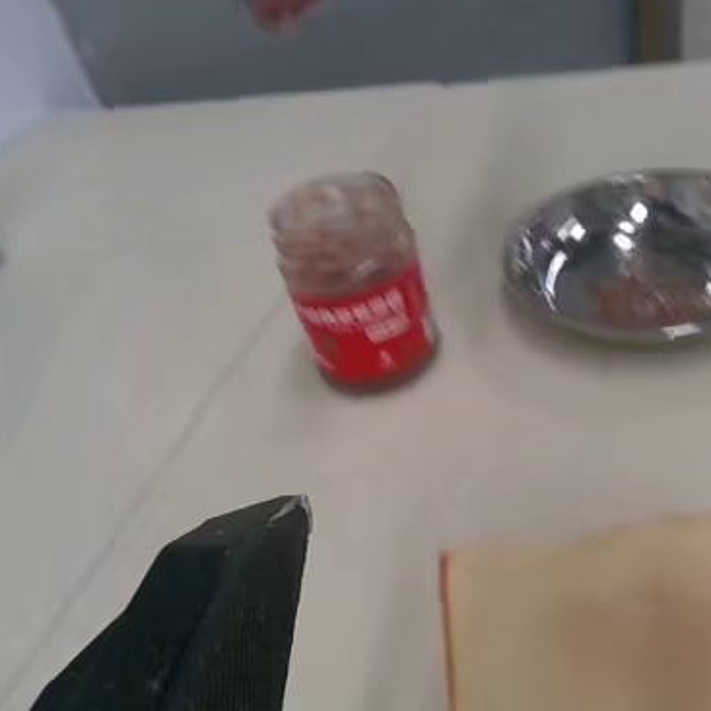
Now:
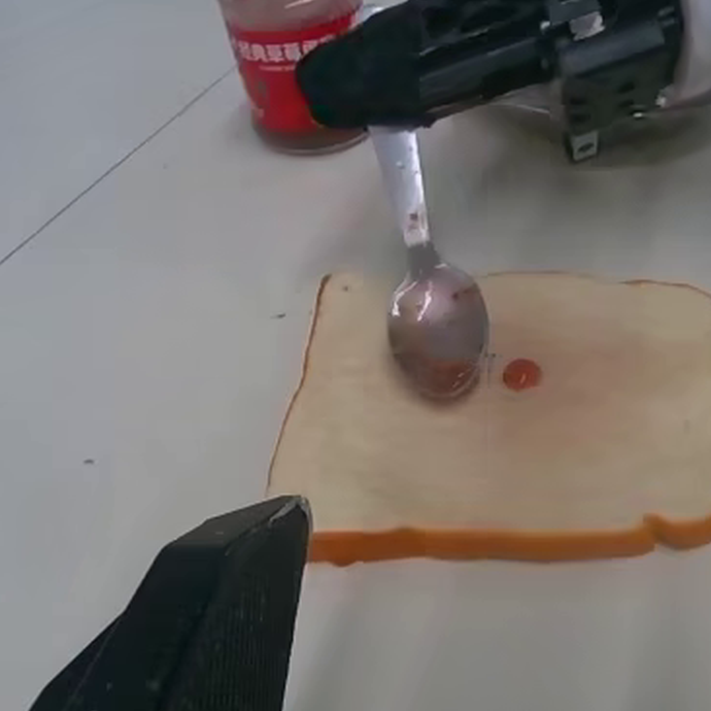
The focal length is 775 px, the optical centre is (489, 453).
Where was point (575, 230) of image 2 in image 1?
[670, 452]
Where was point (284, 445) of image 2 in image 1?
out of view
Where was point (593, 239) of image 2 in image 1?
[691, 462]
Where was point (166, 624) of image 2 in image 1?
on the gripper
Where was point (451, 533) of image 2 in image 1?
out of view
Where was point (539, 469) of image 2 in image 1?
out of view
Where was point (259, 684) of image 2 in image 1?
on the gripper
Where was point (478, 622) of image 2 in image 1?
out of view
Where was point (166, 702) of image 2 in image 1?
on the gripper
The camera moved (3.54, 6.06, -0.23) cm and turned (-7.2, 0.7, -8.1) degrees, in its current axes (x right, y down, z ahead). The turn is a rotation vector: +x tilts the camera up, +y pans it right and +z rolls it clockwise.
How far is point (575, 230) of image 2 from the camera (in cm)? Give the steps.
Match in image 1: (670, 452)
Lens distortion: small
With the camera's turn undone = (670, 452) rotated by (7.2, -0.7, 8.1) degrees = (666, 380)
Parallax in y = 380 - 230 = 150 px
Pixels from centre = 380 - 453 = -73 px
Depth = (focal length × move down - pixels from centre × move ahead) / parallax = (775 × 6.06 - (-73) × (-0.23)) / 150 = (4696.5 - 16.79) / 150 = 4679.71 / 150 = 31.2 cm
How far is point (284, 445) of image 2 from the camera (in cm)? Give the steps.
Match in image 1: out of view, so can't triangulate
Depth ≈ 22.8 cm
